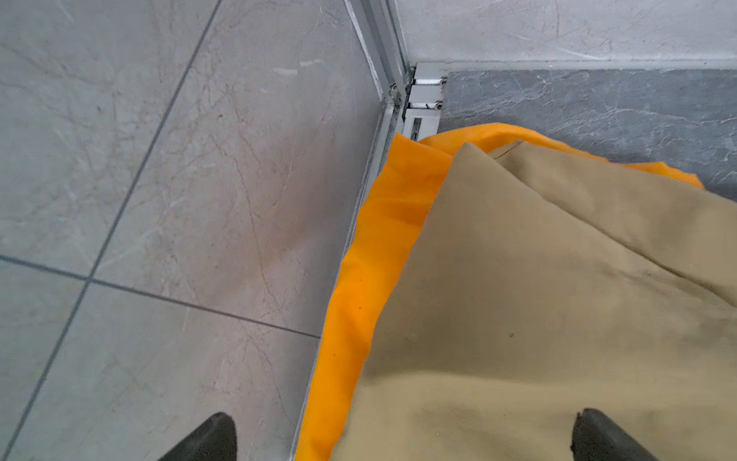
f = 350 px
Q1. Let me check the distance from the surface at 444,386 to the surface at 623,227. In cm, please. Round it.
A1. About 14cm

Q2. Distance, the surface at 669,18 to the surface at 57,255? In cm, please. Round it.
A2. About 43cm

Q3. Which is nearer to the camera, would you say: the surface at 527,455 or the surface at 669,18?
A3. The surface at 527,455

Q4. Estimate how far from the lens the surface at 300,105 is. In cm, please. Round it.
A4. About 27cm

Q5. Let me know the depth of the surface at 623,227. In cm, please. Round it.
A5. About 19cm

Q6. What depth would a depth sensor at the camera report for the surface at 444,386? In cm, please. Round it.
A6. About 16cm

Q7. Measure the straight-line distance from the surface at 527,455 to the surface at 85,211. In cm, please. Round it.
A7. About 21cm

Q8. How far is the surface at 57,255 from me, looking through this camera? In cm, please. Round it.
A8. About 15cm

